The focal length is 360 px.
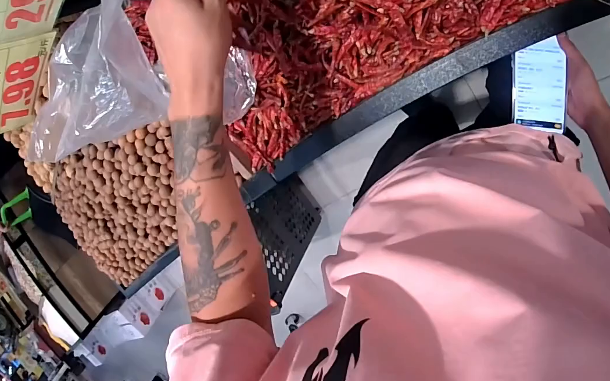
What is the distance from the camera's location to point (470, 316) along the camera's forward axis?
17.9 cm

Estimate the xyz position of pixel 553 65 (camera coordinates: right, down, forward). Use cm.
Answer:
(31.4, -18.4, 36.9)

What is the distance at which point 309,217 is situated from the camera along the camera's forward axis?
151.6 centimetres

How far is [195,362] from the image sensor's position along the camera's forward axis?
0.264m

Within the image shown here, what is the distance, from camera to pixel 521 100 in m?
0.410

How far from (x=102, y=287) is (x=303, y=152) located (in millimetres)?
2408

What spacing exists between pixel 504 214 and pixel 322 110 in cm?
28.3

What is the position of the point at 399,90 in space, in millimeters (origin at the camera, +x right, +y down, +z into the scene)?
(105, -119, 395)

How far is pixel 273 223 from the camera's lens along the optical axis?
53.36 inches

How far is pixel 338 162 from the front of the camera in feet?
5.242

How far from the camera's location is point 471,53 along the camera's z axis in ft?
1.105

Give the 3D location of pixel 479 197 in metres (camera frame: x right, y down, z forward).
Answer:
(0.140, 0.003, 0.263)

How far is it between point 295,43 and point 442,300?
31.2 cm

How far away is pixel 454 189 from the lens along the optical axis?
0.288 meters

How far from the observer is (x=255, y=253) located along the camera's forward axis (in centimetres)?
33.4
